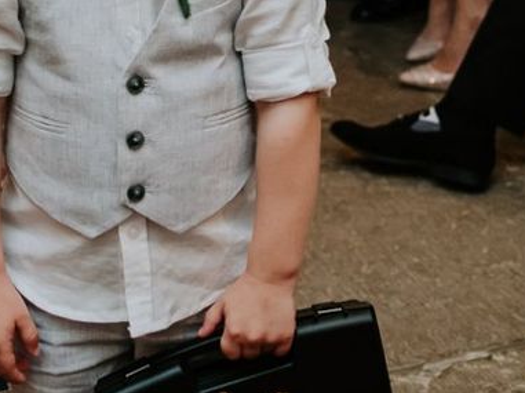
Q: Please tell me whether the adult's black dress shoe seen at <425, 149> or point <61, 283> is farther from the camera. Reply in plain English.
A: Of the adult's black dress shoe seen at <425, 149> and point <61, 283>, the one farther from the camera is the adult's black dress shoe seen at <425, 149>.
Q: Looking at this photo, what's the depth of point <108, 324> in meters? Reply in plain English.
A: By my estimate, point <108, 324> is 1.66 meters from the camera.
Q: dist the adult's black dress shoe seen at <425, 149> to point <61, 283> in meters? Reply in plain English.
A: Measured in 3D, the distance from the adult's black dress shoe seen at <425, 149> to point <61, 283> is 1.49 meters.
Q: Give me the range from the camera to point <26, 35>. I need it in meters. Reply in plain English.
A: The camera's distance to point <26, 35> comes out to 1.57 meters.
Q: how far between point <26, 35> and point <108, 324>
I need it in meters. Reply in plain English.
A: The actual distance between point <26, 35> and point <108, 324> is close to 0.25 meters.
